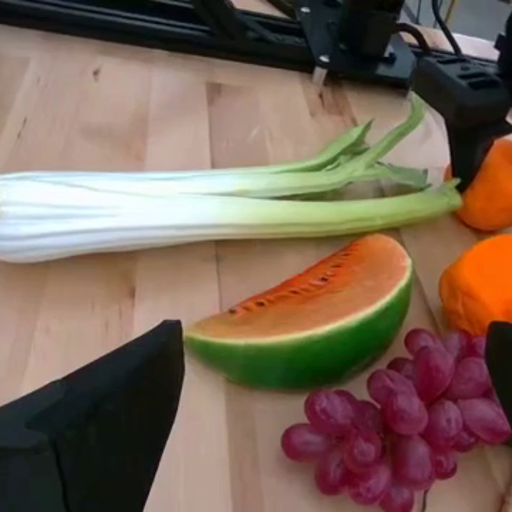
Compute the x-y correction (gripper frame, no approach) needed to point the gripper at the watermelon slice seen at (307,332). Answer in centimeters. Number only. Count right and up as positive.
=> -0.7, -5.4
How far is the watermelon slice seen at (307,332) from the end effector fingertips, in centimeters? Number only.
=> 11.1
